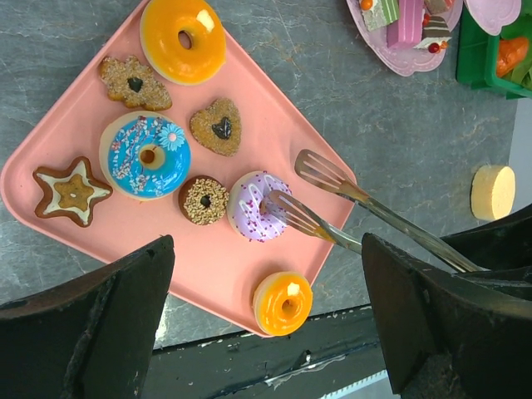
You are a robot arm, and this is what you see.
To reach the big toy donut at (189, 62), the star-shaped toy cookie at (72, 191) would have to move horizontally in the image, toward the right.
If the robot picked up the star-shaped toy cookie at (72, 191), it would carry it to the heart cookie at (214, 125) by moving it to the right in the frame.
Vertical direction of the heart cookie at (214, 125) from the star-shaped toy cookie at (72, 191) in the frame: up
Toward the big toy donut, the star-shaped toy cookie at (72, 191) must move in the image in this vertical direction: up.
